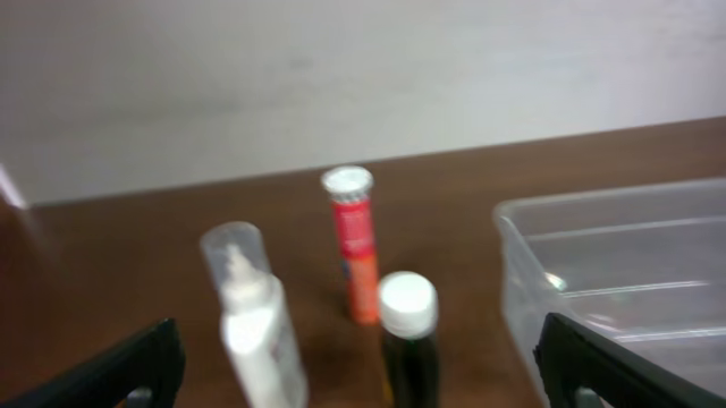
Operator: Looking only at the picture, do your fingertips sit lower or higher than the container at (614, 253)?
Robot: The fingertips are lower in the picture.
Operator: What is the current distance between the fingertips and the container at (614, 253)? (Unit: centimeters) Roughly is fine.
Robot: Close to 30 cm.
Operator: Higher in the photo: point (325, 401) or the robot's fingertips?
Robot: The robot's fingertips are higher in the photo.
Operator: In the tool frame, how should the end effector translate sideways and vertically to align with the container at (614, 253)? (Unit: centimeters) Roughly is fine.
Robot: In gripper coordinates, pointing the fingers straight at the container at (614, 253) calls for a shift of 21 cm right and 10 cm down.
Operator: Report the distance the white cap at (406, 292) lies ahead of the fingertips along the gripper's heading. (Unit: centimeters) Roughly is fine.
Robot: 8 cm forward.
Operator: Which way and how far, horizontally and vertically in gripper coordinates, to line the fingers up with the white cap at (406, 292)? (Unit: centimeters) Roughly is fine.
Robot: It's 2 cm right and 5 cm down in the gripper's frame.
